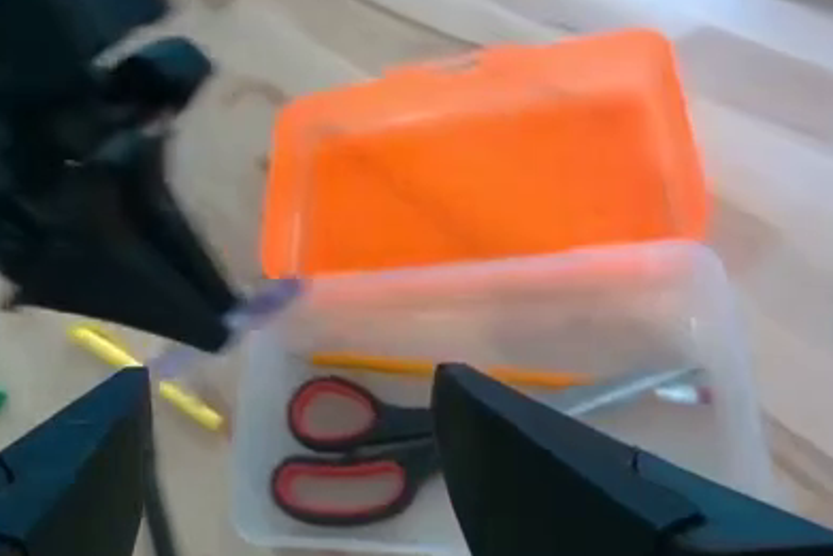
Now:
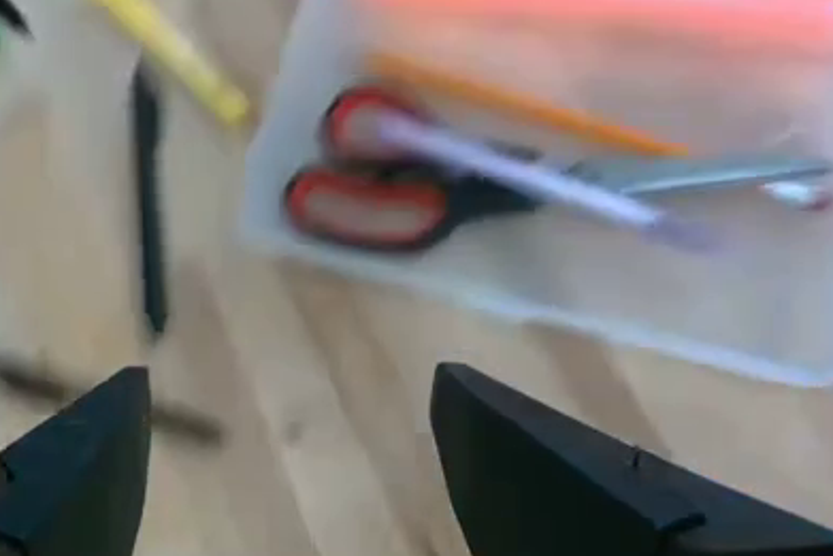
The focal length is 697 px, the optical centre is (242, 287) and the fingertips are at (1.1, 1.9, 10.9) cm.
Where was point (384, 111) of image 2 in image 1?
[335, 398]
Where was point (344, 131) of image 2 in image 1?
[306, 421]
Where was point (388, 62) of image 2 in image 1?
[327, 358]
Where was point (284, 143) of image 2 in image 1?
[259, 442]
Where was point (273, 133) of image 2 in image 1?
[248, 433]
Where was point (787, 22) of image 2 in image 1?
[616, 268]
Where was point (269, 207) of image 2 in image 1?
[259, 502]
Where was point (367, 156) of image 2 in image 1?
[330, 438]
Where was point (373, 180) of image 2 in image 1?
[341, 459]
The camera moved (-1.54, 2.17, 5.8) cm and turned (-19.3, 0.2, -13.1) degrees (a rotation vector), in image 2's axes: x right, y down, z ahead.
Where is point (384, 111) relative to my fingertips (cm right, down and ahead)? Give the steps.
Match in image 1: (335, 398)
Lens distortion: small
Corrected for the turn = (335, 398) rotated by (19.3, -0.2, 13.1) degrees = (332, 181)
Shift in y = 181 - 111 = 70 px
Pixels from centre = 181 - 287 = -106 px
Depth = (focal length * move down - pixels from centre * move ahead) / shift = (697 * 2.17 - (-106) * 5.8) / 70 = (1512.49 - (-614.8)) / 70 = 2127.29 / 70 = 30.4 cm
Right of the camera = (x - centre x) * depth / focal length = (384 - 242) * 30.4 / 697 = 6.2 cm
Down from the camera = (y - centre y) * depth / focal length = (111 - 287) * 30.4 / 697 = -7.7 cm
From the fingertips = (right, down, depth) - fingertips = (6.2, -7.7, 30.4) - (1.1, 1.9, 10.9) = (5.1, -9.6, 19.5) cm
Between the fingers? no
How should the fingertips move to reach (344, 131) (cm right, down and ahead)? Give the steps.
Match in image 1: (306, 421)
Lens distortion: small
Corrected for the turn = (306, 421) rotated by (19.3, -0.2, 13.1) degrees = (298, 197)
Shift in y = 197 - 131 = 66 px
Pixels from centre = 197 - 287 = -90 px
Depth = (focal length * move down - pixels from centre * move ahead) / shift = (697 * 2.17 - (-90) * 5.8) / 66 = (1512.49 - (-522)) / 66 = 2034.49 / 66 = 30.8 cm
Right of the camera = (x - centre x) * depth / focal length = (344 - 242) * 30.8 / 697 = 4.5 cm
Down from the camera = (y - centre y) * depth / focal length = (131 - 287) * 30.8 / 697 = -6.9 cm
From the fingertips = (right, down, depth) - fingertips = (4.5, -6.9, 30.8) - (1.1, 1.9, 10.9) = (3.4, -8.8, 19.9) cm
Between the fingers? no
